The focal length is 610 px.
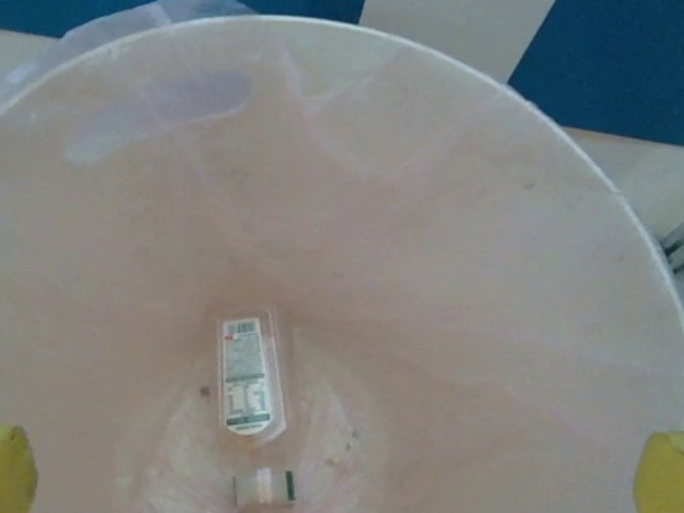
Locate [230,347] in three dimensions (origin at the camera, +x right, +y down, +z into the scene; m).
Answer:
(-0.077, 0.063, 0.418)

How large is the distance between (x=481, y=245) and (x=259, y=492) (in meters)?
0.254

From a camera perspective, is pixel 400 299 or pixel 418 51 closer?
pixel 418 51

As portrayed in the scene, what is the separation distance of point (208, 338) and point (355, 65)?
24.2 centimetres

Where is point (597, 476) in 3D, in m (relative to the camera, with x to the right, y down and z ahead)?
(0.096, 0.083, 0.232)

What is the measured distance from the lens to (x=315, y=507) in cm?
44.3

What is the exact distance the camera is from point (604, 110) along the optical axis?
1.611ft

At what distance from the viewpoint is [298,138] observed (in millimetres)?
299

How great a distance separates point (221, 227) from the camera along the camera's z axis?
0.348 metres

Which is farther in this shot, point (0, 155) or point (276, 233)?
point (276, 233)

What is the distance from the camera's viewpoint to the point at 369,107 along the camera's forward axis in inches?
11.15

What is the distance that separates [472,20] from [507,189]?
0.630 feet

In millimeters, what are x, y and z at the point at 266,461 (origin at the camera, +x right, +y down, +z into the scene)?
(-56, 150, 449)

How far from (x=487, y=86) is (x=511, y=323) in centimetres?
11.4

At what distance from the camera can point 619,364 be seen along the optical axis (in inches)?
9.19

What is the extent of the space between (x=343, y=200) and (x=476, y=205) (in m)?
0.076

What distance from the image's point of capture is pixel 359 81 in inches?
10.72

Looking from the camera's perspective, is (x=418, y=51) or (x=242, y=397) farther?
(x=242, y=397)

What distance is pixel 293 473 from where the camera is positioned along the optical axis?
0.450m

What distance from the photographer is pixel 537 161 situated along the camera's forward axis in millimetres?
265

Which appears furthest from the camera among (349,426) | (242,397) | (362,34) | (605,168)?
(605,168)

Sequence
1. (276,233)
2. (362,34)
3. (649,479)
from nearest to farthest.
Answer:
1. (649,479)
2. (362,34)
3. (276,233)

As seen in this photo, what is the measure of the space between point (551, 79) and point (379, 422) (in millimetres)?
294
